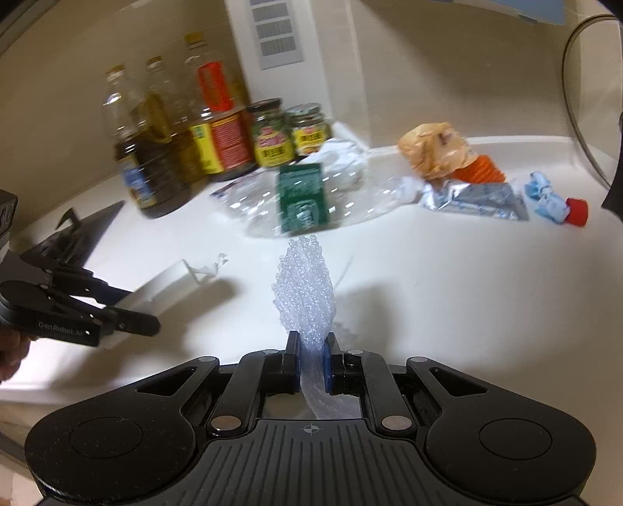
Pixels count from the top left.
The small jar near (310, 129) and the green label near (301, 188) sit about 20 cm from each other.
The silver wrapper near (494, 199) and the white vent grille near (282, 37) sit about 44 cm from each other.
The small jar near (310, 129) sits 45 cm from the camera.
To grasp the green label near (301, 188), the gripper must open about 5 cm.
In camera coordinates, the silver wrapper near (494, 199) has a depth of 29 cm.
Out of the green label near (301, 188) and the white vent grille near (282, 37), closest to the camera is the green label.
